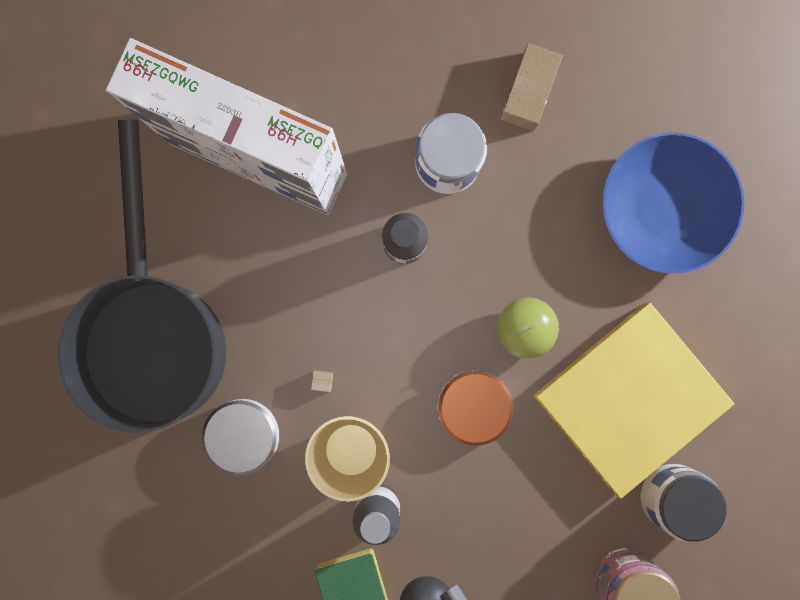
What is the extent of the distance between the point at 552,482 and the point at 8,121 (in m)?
0.762

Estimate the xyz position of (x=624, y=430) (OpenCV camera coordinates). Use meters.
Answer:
(0.254, 0.148, 1.258)

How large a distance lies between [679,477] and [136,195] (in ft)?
2.161

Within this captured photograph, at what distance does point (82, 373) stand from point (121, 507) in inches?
6.42

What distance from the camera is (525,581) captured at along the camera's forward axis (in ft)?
4.218

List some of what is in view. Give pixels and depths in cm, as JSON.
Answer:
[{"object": "can", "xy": [240, 437], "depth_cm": 125.6}, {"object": "pot", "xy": [139, 333], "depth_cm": 129.1}]

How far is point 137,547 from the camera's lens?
1287 millimetres

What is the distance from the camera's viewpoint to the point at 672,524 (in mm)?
1192

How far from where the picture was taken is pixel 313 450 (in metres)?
1.218

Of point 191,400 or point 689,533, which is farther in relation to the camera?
point 191,400

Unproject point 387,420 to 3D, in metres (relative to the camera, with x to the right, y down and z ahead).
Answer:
(-0.015, 0.140, 1.292)

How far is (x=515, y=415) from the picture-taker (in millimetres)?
1292

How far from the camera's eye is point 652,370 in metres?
1.261

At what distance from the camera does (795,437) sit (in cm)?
129.1

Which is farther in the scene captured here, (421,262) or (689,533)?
(421,262)

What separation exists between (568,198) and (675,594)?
45.7 centimetres

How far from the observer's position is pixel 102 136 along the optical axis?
1303 millimetres
